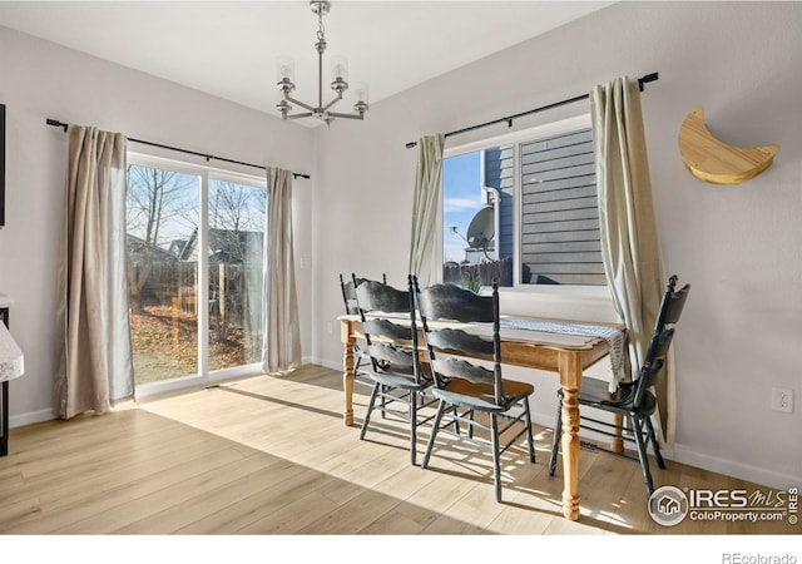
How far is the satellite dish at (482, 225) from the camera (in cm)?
321.5
